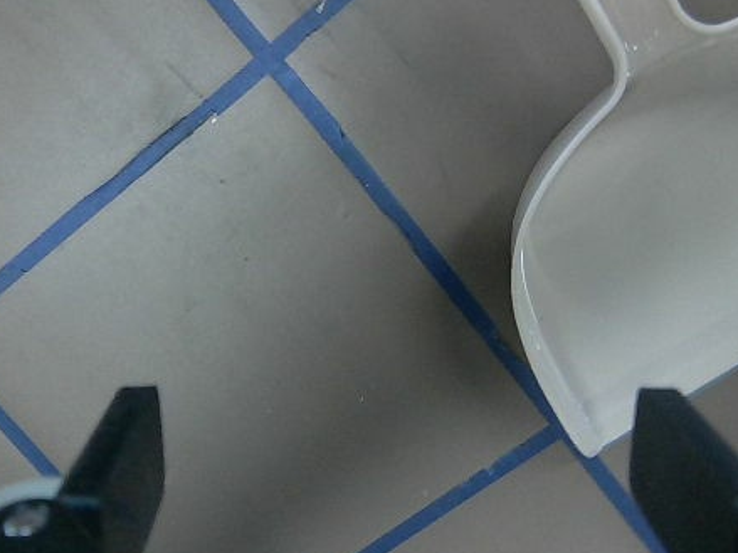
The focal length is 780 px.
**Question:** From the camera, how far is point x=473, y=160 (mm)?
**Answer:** 381 millimeters.

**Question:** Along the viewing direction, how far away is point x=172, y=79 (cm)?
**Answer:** 37.3 centimeters.

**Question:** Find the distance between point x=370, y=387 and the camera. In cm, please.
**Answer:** 41.3 centimeters.

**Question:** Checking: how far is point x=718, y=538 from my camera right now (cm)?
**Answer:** 11.3 centimeters.

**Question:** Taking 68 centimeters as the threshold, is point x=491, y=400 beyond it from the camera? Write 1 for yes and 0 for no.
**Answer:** 0

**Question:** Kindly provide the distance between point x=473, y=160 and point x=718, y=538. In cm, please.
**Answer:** 28.3 centimeters.

